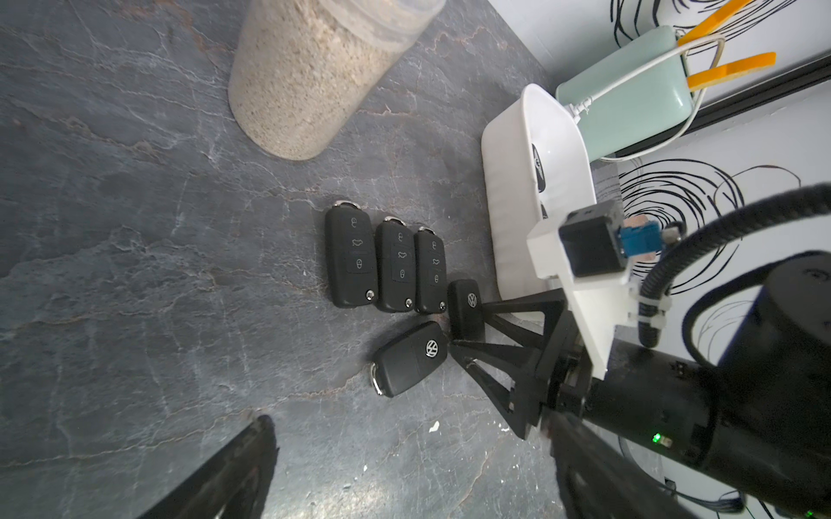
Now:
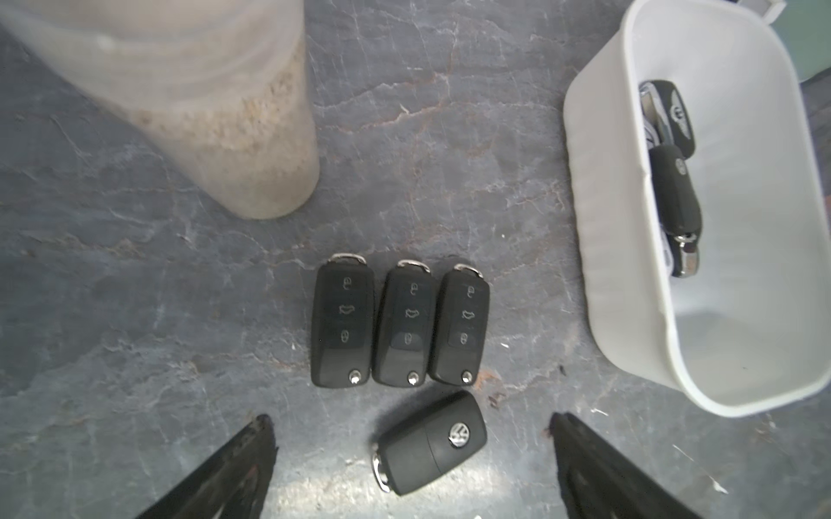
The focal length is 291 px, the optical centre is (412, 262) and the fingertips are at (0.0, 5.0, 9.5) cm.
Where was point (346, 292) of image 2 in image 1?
[354, 229]
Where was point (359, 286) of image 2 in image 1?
[363, 226]
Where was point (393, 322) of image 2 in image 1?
[390, 260]
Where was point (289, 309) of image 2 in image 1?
[301, 240]
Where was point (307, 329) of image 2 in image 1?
[316, 260]
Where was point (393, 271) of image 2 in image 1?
[383, 224]
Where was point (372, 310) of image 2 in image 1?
[374, 248]
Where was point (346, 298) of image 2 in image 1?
[356, 234]
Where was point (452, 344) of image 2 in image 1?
[429, 282]
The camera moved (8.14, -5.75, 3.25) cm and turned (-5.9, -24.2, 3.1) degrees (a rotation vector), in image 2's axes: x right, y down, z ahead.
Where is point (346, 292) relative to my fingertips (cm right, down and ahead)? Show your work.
Match in image 1: (354, 229)
Lens distortion: small
With the camera's turn undone = (354, 229) rotated by (5.9, 24.2, -3.1) degrees = (476, 197)
Disparity in x = 476 - 346 = 130 px
Pixels from centre = 476 - 412 = 64 px
Depth = (focal length * move right - pixels from centre * move ahead) / disparity = (291 * 8.14 - 64 * 3.25) / 130 = (2368.74 - 208) / 130 = 2160.74 / 130 = 16.6 cm
Right of the camera = (x - centre x) * depth / focal length = (346 - 412) * 16.6 / 291 = -3.8 cm
Down from the camera = (y - centre y) * depth / focal length = (292 - 262) * 16.6 / 291 = 1.7 cm
From the fingertips = (right, down, depth) - fingertips = (-3.8, 1.7, 16.6) - (0.0, 5.0, 9.5) = (-3.8, -3.3, 7.1) cm
Between the fingers? no
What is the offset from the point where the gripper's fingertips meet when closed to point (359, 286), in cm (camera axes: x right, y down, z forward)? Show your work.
Match in image 1: (363, 226)
Lens distortion: small
With the camera's turn undone = (363, 226) rotated by (5.9, 24.2, -3.1) degrees = (485, 193)
Disparity in x = 485 - 359 = 126 px
Pixels from centre = 485 - 412 = 73 px
Depth = (focal length * move right - pixels from centre * move ahead) / disparity = (291 * 8.14 - 73 * 3.25) / 126 = (2368.74 - 237.25) / 126 = 2131.49 / 126 = 16.9 cm
Right of the camera = (x - centre x) * depth / focal length = (359 - 412) * 16.9 / 291 = -3.1 cm
Down from the camera = (y - centre y) * depth / focal length = (286 - 262) * 16.9 / 291 = 1.4 cm
From the fingertips = (right, down, depth) - fingertips = (-3.1, 1.4, 16.9) - (0.0, 5.0, 9.5) = (-3.1, -3.6, 7.4) cm
Between the fingers? no
